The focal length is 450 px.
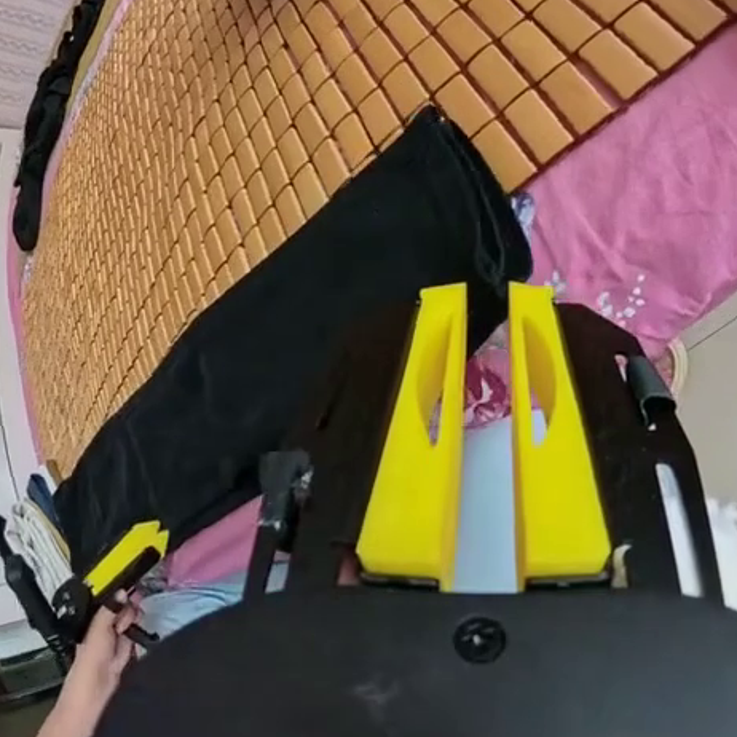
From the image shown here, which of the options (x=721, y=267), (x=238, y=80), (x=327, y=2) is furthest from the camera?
(x=238, y=80)

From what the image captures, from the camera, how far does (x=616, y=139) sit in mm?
147

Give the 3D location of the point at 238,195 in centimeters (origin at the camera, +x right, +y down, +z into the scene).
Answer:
(-10.4, -12.6, 32.3)

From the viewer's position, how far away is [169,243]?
41.2cm

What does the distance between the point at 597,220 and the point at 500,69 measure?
9.1 cm

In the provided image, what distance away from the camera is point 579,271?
171mm

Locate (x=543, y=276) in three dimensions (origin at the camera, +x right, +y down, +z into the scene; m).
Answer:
(0.076, -0.040, 0.183)

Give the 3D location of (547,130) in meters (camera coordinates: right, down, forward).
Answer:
(0.075, -0.104, 0.165)

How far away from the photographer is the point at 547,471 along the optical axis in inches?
2.73

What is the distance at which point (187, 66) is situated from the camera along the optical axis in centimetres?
39.5

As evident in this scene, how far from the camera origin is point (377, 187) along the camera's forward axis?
0.227m

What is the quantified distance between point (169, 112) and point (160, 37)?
160mm

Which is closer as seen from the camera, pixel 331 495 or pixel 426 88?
pixel 331 495

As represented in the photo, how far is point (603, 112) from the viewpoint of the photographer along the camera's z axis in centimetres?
14.7

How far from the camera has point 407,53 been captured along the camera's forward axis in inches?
8.24

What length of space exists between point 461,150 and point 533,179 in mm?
37

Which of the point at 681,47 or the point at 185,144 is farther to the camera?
the point at 185,144

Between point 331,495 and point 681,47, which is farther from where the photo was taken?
point 681,47

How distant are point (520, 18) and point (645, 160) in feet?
0.324

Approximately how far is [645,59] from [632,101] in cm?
2.0

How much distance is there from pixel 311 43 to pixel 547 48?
0.180 meters

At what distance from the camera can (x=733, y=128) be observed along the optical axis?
0.116 meters

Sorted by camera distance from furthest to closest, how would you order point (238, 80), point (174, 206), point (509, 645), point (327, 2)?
point (174, 206), point (238, 80), point (327, 2), point (509, 645)
